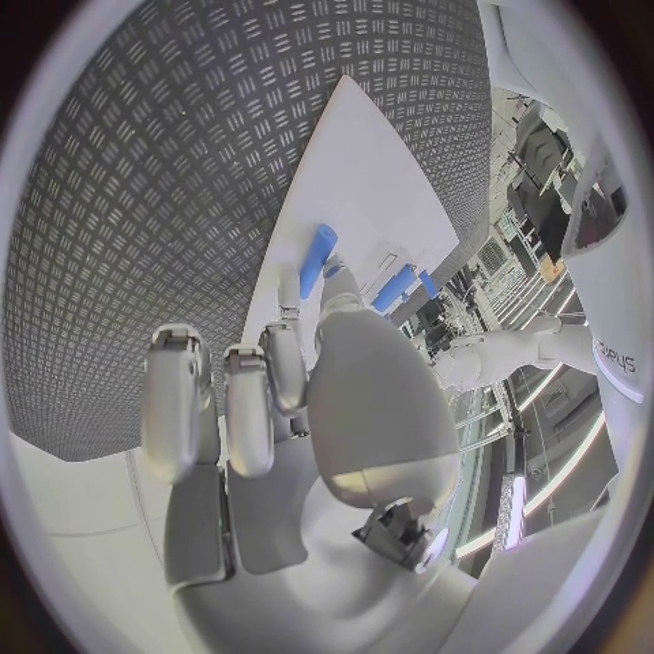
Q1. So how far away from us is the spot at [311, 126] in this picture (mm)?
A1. The spot at [311, 126] sits about 70 millimeters away.

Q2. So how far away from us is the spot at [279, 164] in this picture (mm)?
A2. The spot at [279, 164] sits about 79 millimeters away.

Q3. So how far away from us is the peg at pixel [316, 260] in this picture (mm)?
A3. The peg at pixel [316, 260] sits about 133 millimeters away.

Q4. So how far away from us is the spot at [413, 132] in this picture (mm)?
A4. The spot at [413, 132] sits about 92 millimeters away.

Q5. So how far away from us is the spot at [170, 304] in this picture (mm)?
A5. The spot at [170, 304] sits about 102 millimeters away.

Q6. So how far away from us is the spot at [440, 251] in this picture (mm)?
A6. The spot at [440, 251] sits about 280 millimeters away.

